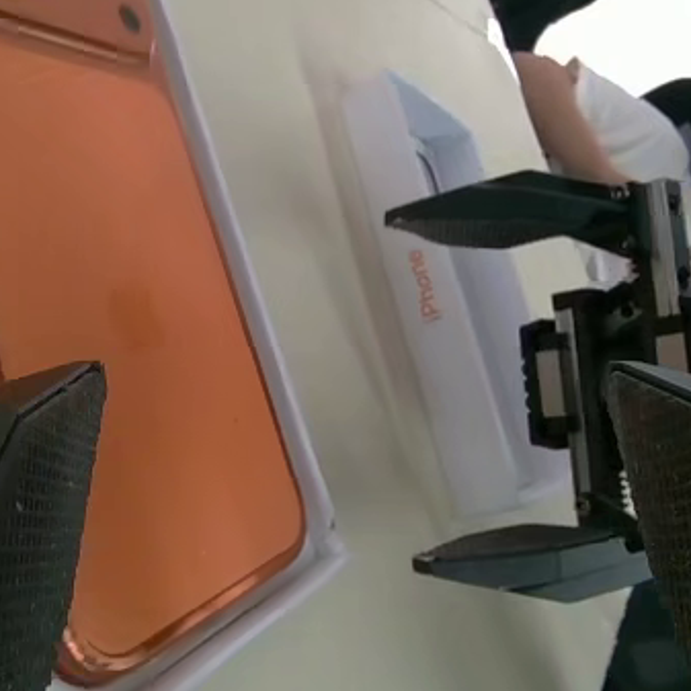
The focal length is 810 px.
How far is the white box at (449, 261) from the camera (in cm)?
32.7
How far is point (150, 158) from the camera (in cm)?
17.0
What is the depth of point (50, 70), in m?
0.15
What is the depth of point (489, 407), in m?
0.31
